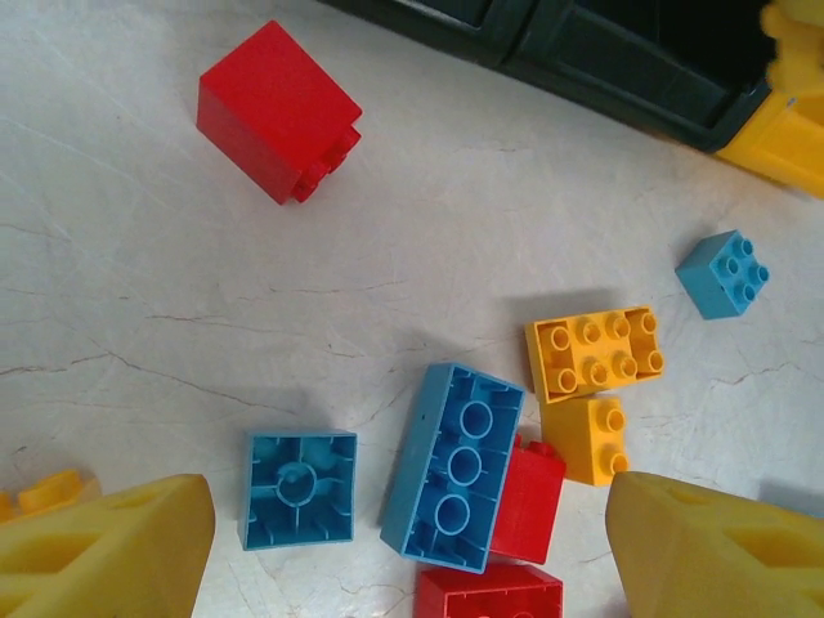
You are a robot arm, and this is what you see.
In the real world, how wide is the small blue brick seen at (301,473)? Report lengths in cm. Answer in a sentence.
The span of the small blue brick seen at (301,473) from edge to edge is 3.2 centimeters.

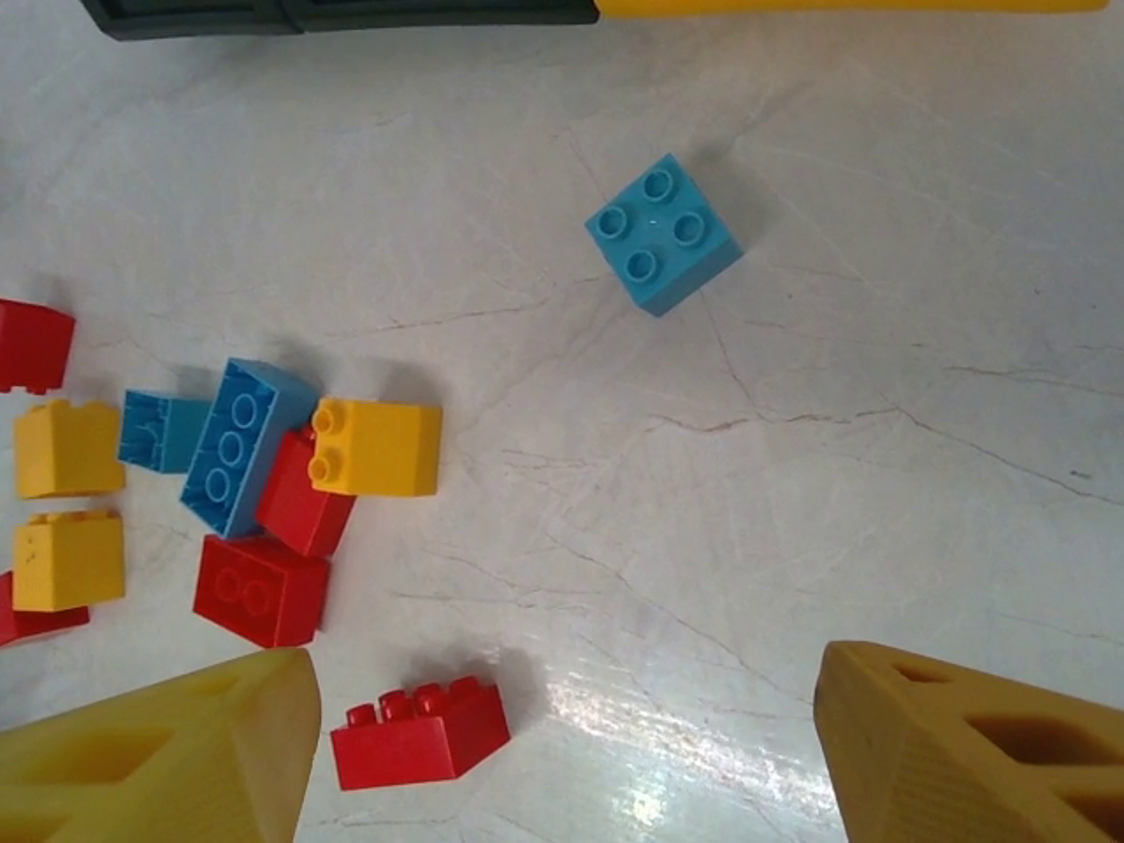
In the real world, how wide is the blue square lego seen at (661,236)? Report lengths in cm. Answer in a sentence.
The span of the blue square lego seen at (661,236) from edge to edge is 3.1 centimeters.

